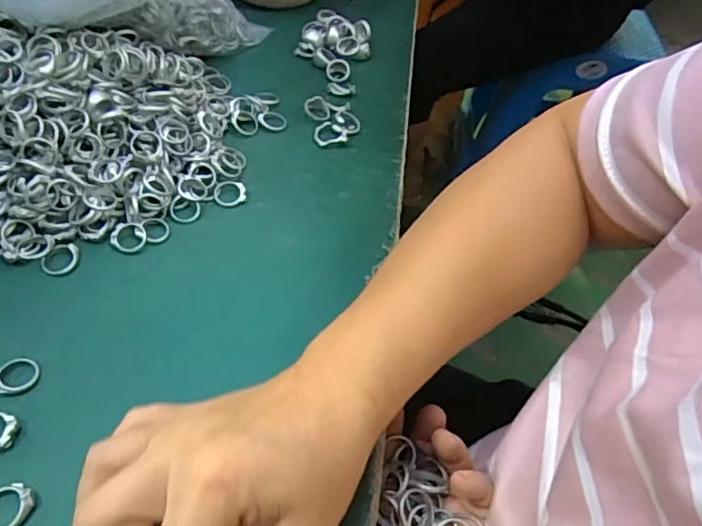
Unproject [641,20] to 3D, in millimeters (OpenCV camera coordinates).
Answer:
(524, -441, 1047)

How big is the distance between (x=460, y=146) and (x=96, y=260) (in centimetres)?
109.1

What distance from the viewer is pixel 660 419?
0.200 metres

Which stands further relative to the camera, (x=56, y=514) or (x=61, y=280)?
(x=61, y=280)

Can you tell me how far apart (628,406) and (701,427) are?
0.032m

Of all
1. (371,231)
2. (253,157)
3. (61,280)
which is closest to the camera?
(61,280)

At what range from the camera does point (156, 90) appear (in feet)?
1.256

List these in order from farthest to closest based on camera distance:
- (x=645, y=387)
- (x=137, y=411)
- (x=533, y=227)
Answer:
(x=533, y=227) → (x=137, y=411) → (x=645, y=387)

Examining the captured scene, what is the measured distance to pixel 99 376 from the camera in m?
0.287

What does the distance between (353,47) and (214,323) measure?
31.7 cm

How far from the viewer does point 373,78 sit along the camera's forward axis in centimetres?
50.3

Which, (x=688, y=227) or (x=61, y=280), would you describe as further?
(x=61, y=280)

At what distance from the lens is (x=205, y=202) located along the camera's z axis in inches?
14.75

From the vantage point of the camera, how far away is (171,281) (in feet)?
1.086

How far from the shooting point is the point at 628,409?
0.711ft

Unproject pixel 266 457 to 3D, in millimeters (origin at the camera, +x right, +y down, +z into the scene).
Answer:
(-32, 73, 209)

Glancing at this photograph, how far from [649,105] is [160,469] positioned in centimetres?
26.3

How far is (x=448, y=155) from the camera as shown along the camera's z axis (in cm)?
131.6

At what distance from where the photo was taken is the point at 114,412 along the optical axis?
0.276 meters

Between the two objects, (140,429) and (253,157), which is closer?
(140,429)

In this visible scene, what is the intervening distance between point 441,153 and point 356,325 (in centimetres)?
110.4

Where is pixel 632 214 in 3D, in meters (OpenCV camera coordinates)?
(0.133, -0.023, 0.275)

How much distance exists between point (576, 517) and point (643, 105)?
183mm
